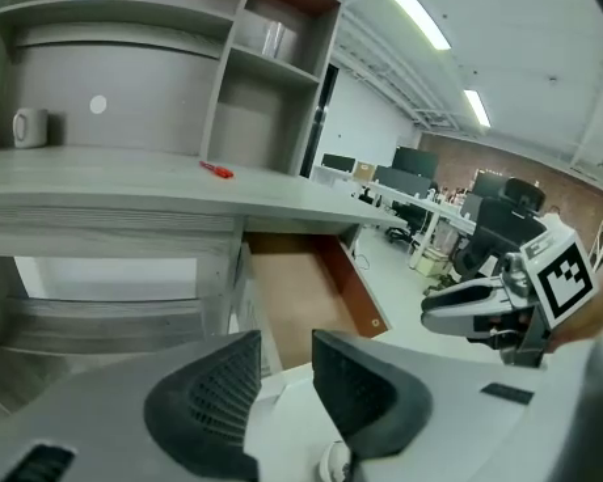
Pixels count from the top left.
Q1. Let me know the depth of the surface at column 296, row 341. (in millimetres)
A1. 247 millimetres

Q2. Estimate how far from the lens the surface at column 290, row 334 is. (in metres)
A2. 0.25 metres

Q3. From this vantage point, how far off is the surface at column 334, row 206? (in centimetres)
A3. 27 centimetres

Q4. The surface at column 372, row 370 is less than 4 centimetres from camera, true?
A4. No

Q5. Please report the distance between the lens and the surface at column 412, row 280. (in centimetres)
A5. 193 centimetres

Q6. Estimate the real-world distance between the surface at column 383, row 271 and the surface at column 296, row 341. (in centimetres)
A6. 194 centimetres

